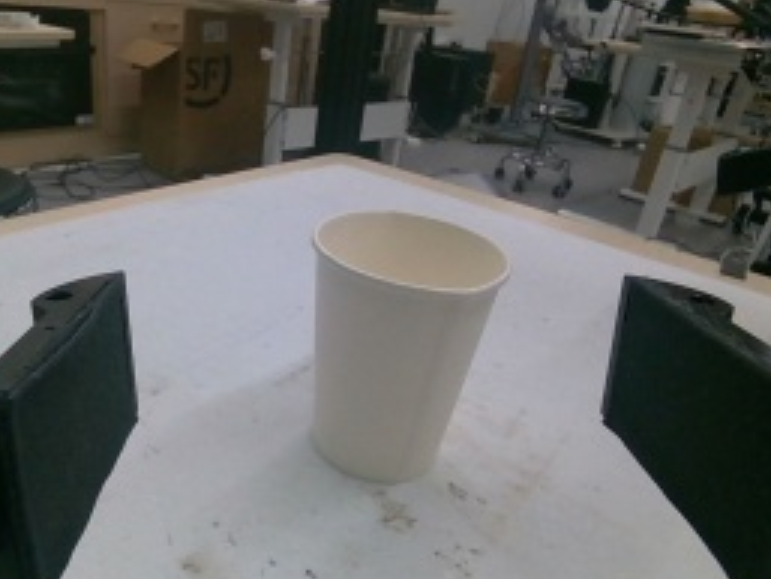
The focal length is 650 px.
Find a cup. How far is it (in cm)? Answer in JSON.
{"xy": [406, 319], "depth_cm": 21.5}
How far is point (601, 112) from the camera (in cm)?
455.1
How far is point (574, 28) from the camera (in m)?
4.569
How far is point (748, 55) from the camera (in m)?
1.375
